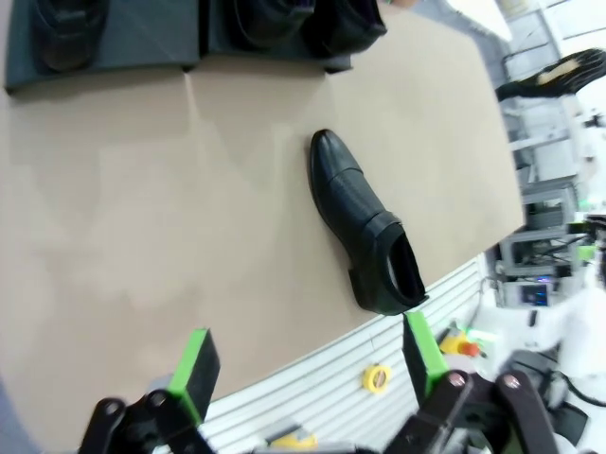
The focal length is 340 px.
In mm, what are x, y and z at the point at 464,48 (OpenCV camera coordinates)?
(451, -521, 806)

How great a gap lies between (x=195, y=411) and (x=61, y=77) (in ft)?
1.079

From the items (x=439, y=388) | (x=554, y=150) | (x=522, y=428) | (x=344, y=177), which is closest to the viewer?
(x=522, y=428)

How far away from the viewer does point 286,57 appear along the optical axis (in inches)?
15.44

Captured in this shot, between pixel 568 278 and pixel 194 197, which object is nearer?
pixel 194 197

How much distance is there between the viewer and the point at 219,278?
0.387 m

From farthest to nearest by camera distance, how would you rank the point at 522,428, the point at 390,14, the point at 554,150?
the point at 554,150, the point at 390,14, the point at 522,428

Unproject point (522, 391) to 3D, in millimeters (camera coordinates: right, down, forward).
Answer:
(66, 48, 82)

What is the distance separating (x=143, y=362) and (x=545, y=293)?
3.010 metres

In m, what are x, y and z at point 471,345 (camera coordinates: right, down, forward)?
(0.405, 0.277, 0.745)

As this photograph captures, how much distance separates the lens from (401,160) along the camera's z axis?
583mm

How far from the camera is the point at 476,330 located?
0.849m

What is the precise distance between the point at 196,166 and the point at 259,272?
5.84 inches

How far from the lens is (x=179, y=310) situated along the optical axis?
0.357 meters

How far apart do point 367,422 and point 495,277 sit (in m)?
2.329

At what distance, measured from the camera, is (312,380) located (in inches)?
23.83

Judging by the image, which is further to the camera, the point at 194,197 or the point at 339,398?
the point at 339,398

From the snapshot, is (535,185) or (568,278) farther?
(535,185)

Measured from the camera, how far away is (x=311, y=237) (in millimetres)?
462

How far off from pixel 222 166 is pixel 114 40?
0.644 feet

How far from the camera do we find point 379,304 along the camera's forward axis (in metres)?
0.443

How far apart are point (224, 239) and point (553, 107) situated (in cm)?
409.6

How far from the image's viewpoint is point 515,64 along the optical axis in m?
3.369
